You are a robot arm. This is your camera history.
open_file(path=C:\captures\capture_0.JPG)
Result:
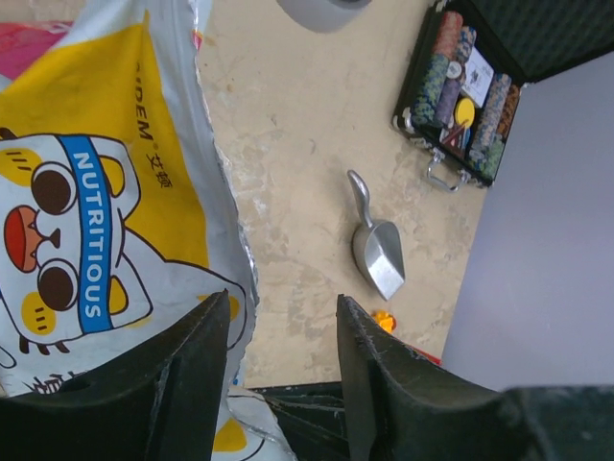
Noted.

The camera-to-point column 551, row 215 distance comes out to 76.2 centimetres.
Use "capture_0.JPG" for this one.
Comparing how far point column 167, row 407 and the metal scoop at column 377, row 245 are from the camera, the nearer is point column 167, row 407.
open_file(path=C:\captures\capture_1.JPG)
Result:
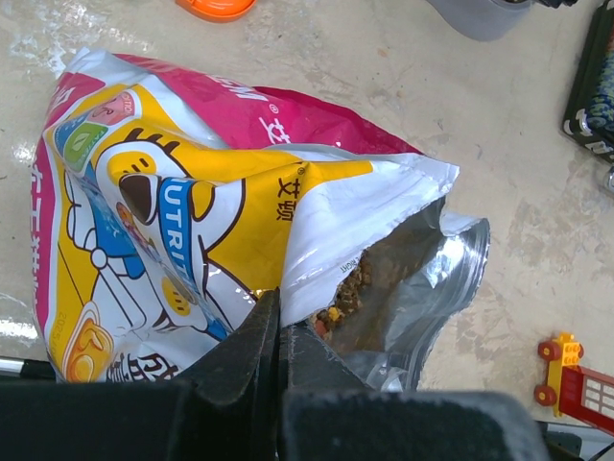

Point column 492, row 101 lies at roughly 54.0 centimetres from the camera.
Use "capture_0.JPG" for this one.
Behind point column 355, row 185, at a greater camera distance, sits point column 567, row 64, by 19.3 centimetres.
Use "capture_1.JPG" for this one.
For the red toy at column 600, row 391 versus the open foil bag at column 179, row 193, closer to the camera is the open foil bag.
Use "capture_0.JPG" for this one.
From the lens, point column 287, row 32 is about 49.1 centimetres away.
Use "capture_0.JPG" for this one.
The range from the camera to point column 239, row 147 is 47.8 centimetres.
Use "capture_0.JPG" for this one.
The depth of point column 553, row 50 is 71.9 centimetres.
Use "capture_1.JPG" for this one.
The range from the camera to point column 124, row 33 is 37.2 centimetres.
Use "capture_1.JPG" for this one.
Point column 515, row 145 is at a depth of 55.8 centimetres.
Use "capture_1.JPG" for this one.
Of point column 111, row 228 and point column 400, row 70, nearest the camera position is point column 111, row 228.
